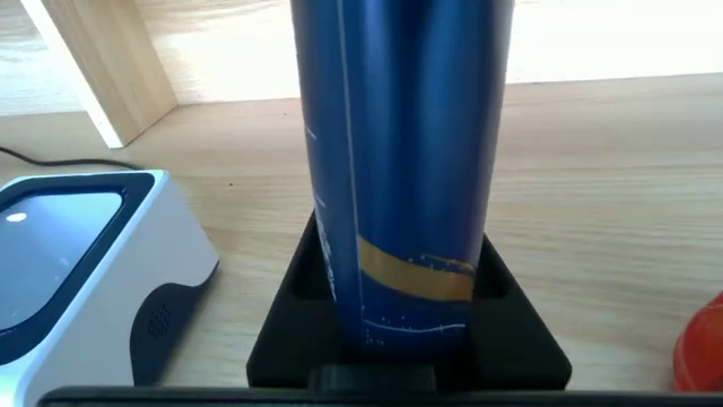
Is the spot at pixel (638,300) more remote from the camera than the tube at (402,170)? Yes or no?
yes
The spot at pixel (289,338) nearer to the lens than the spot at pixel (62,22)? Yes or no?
yes
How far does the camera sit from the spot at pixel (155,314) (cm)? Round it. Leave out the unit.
16
